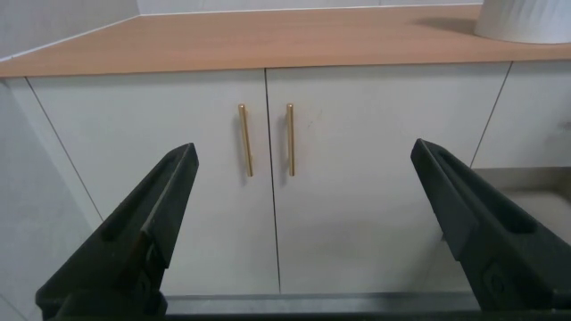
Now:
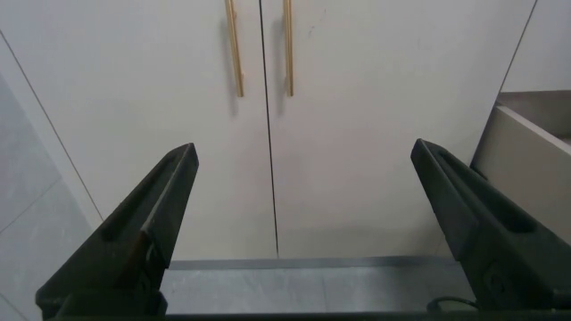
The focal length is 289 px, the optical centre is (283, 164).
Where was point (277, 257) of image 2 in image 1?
[278, 292]
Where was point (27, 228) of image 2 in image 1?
hidden
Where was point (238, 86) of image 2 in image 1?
[248, 165]
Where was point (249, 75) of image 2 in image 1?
[257, 156]
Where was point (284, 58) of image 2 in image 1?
[287, 144]
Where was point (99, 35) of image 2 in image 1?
[131, 126]
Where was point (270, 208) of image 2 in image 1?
[274, 254]
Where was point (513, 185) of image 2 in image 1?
hidden
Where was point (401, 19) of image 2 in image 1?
[385, 116]
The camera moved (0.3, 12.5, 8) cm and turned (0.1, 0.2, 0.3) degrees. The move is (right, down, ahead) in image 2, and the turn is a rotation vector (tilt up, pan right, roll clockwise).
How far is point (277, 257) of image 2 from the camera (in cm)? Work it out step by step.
Same point in image 1: (278, 292)
Lens distortion: small
Without the rotation = (278, 292) rotated by (-0.1, -0.2, -0.3) degrees = (278, 293)
Shift in y = 293 - 257 = 36 px
Pixels from centre = 293 - 164 = 129 px
Depth = (focal length * move down - pixels from centre * move ahead) / shift = (289 * 12.5 - 129 * 8) / 36 = (3612.5 - 1032) / 36 = 2580.5 / 36 = 71.7 cm
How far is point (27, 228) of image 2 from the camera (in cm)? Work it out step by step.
Same point in image 1: hidden, so can't triangulate
Depth: about 49.1 cm
